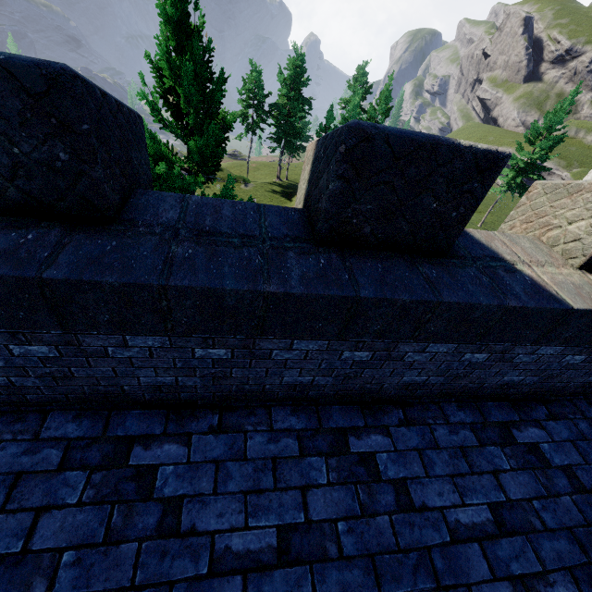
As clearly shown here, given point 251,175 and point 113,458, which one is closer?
point 113,458

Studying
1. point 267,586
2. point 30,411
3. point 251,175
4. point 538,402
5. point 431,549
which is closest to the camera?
point 267,586

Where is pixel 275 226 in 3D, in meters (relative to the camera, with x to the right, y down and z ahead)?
(-0.19, -0.64, 2.73)

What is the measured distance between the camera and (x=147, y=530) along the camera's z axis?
2348 millimetres

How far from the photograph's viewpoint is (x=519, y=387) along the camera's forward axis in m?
3.74

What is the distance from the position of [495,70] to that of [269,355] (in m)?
100

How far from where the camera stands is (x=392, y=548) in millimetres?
2545

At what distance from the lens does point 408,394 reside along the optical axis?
3.53 metres

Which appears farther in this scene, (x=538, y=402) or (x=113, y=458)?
(x=538, y=402)

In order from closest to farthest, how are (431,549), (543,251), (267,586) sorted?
(267,586), (431,549), (543,251)

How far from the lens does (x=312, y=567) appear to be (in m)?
2.37

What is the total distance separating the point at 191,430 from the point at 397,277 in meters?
2.45

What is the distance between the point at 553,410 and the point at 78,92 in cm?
588

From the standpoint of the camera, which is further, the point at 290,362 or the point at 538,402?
the point at 538,402

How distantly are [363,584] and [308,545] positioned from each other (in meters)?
0.49

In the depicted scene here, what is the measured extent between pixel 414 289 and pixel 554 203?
2608 mm

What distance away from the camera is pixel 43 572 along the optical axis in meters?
2.09

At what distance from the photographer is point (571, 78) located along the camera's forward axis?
6228 centimetres

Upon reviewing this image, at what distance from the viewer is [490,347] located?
2984 millimetres

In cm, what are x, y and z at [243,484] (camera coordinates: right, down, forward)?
(-47, 170, 267)

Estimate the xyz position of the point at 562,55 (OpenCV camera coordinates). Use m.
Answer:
(55.90, -50.28, 62.00)

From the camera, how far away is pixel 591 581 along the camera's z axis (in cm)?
264

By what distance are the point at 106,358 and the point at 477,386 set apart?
13.0ft
